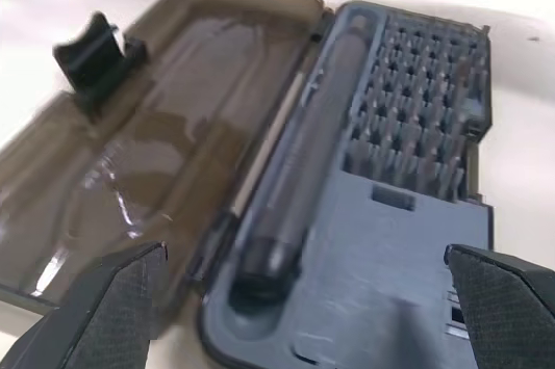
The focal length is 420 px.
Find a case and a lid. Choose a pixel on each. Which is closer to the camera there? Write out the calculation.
Case: pixel (249, 101), depth: about 17.8 cm
Lid: pixel (133, 160), depth: about 15.2 cm
Comparison: 15.2 < 17.8
Closer: lid
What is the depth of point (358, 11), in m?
0.211
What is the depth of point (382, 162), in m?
0.147
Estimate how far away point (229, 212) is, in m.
0.137
